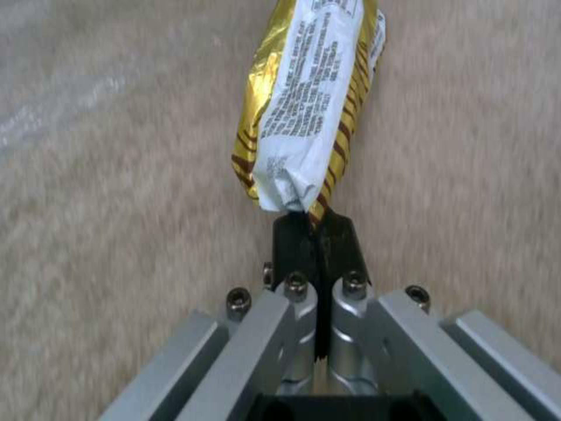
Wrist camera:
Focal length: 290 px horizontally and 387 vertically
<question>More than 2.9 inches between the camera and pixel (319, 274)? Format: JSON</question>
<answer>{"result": true}</answer>
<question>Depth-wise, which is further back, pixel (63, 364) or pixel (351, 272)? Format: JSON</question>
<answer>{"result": "pixel (63, 364)"}</answer>
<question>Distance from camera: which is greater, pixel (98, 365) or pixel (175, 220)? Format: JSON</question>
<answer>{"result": "pixel (175, 220)"}</answer>
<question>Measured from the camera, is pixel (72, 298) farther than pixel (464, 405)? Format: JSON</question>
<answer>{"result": true}</answer>
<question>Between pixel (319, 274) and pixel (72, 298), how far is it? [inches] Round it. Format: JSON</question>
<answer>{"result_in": 5}</answer>
